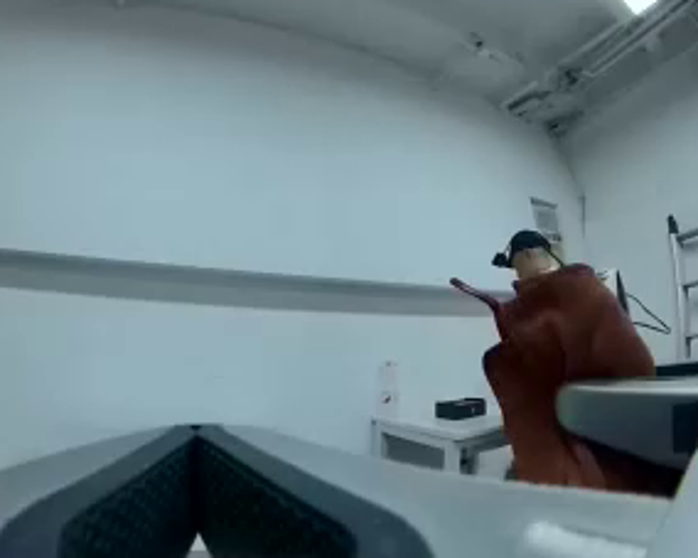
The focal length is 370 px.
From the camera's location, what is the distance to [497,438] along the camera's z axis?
5.795 ft

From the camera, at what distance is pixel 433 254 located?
2299 millimetres

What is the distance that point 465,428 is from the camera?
1.72 meters

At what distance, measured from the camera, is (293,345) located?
6.036 ft

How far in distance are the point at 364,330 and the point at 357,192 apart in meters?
0.74

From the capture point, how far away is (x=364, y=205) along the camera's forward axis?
2064mm

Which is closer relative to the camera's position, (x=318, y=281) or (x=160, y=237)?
(x=160, y=237)

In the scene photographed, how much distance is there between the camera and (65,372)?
119.9 cm

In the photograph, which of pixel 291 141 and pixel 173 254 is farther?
pixel 291 141

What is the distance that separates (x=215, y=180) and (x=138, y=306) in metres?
0.68

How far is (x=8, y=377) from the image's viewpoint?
1051 millimetres

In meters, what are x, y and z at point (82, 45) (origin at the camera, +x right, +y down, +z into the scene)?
(-1.222, -1.186, 1.281)

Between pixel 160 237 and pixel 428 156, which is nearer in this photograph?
pixel 160 237

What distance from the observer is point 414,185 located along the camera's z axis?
232.3 cm

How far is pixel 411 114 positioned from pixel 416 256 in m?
0.99

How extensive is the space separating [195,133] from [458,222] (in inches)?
67.15

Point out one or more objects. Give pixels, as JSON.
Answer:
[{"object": "cloth", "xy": [566, 350]}]

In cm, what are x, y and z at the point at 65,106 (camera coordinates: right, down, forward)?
(-121.0, -78.6, 120.3)
